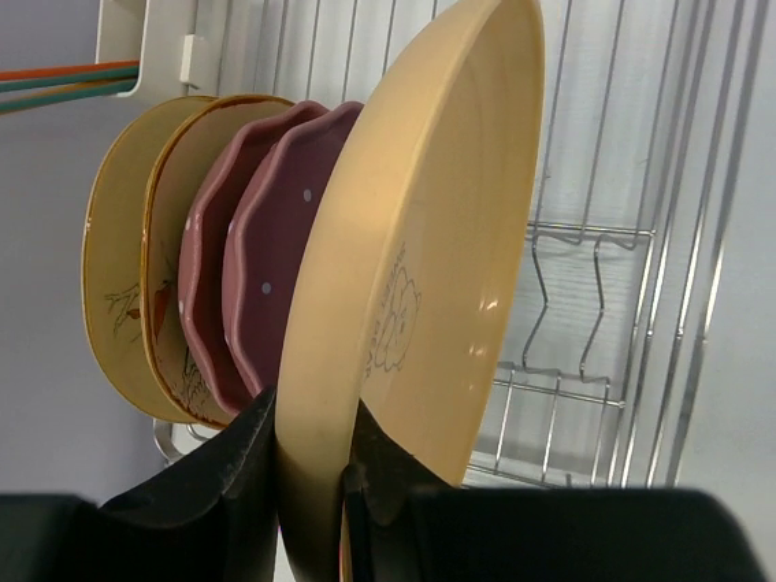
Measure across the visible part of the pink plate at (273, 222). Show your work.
Real size ≈ 12.1 cm
Edge pixels: (235, 361), (310, 121)
Size in pixels = √((310 − 235)² + (361 − 121)²) = 251 px
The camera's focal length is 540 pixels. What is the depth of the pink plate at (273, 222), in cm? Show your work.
Distance from the camera = focal length × real size / size in pixels = 540 × 12.1 / 251 = 26.0 cm
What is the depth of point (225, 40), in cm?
37.1
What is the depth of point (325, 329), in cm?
9.5
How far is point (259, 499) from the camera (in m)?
0.092
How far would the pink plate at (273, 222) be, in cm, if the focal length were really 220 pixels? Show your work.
Distance from the camera = focal length × real size / size in pixels = 220 × 12.1 / 251 = 10.6 cm
